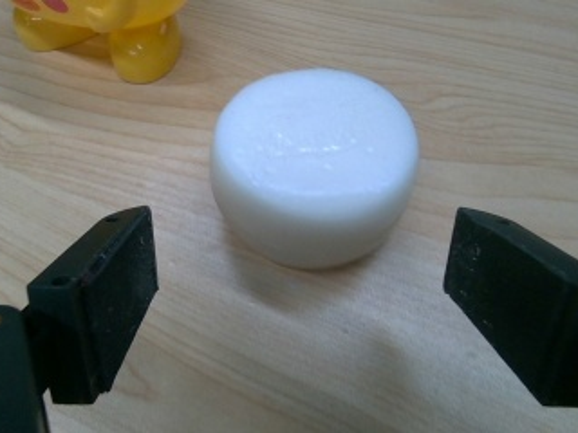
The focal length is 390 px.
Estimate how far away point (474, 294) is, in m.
0.083
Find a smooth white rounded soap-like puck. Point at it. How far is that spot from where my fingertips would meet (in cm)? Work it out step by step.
Where the fingertips would meet: at (299, 239), depth ≈ 11.2 cm
Smooth white rounded soap-like puck: at (315, 148), depth ≈ 11.4 cm
Ahead = object depth − fingertip depth = 11.4 − 11.2 = 0.2 cm
Right of the fingertips ≈ 0.5 cm
Down from the fingertips ≈ -2.6 cm
Straight-line distance = √(ahead² + right² + down²) = √(0.2² + 0.5² + (-2.6)²) = 2.7 cm
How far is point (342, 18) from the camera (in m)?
0.209
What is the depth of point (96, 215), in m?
0.147
